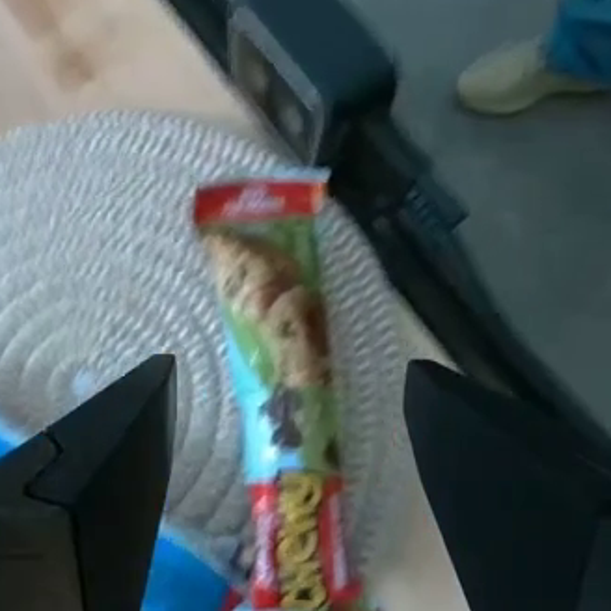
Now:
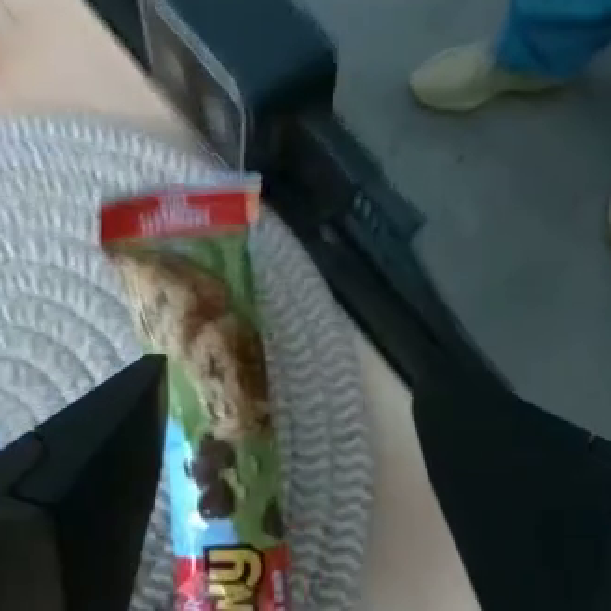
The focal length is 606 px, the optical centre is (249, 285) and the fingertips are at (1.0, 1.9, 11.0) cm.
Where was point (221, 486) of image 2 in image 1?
[289, 425]
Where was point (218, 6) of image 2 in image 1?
[300, 26]
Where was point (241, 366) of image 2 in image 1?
[309, 329]
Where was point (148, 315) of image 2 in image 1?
[230, 284]
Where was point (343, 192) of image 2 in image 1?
[398, 187]
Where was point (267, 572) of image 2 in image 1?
[326, 496]
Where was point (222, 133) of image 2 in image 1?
[296, 134]
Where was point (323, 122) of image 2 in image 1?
[382, 126]
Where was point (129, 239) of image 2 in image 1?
[216, 220]
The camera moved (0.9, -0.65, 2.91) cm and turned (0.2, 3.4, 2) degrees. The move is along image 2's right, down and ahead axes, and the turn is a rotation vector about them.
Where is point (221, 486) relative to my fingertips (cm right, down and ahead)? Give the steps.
Match in image 1: (289, 425)
Lens distortion: small
Corrected for the turn = (289, 425) rotated by (-0.2, -3.4, -2) degrees = (258, 426)
Disparity in y = 426 - 486 = -60 px
Pixels from centre = 426 - 285 = 141 px
Depth = (focal length × move down - pixels from centre × move ahead) / disparity = (606 × (-0.65) - 141 × 2.91) / (-60) = (-393.9 - 410.31) / (-60) = -804.21 / (-60) = 13.4 cm
Right of the camera = (x - centre x) × depth / focal length = (221 - 249) × 13.4 / 606 = -0.6 cm
Down from the camera = (y - centre y) × depth / focal length = (486 - 285) × 13.4 / 606 = 4.4 cm
Offset = (right, down, depth) - fingertips = (-0.6, 4.4, 13.4) - (1.0, 1.9, 11.0) = (-1.6, 2.5, 2.4) cm
Would the fingertips close on that exact spot? no
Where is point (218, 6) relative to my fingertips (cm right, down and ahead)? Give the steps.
Match in image 1: (300, 26)
Lens distortion: small
Corrected for the turn = (300, 26) rotated by (-0.2, -3.4, -2) degrees = (255, 28)
Disparity in x = 255 - 218 = 37 px
Pixels from centre = 255 - 249 = 6 px
Depth = (focal length × move right - pixels from centre × move ahead) / disparity = (606 × 0.9 - 6 × 2.91) / 37 = (545.4 - 17.46) / 37 = 527.94 / 37 = 14.3 cm
Right of the camera = (x - centre x) × depth / focal length = (218 - 249) × 14.3 / 606 = -0.7 cm
Down from the camera = (y - centre y) × depth / focal length = (6 - 285) × 14.3 / 606 = -6.6 cm
Offset = (right, down, depth) - fingertips = (-0.7, -6.6, 14.3) - (1.0, 1.9, 11.0) = (-1.7, -8.5, 3.3) cm
Would the fingertips close on that exact spot? no
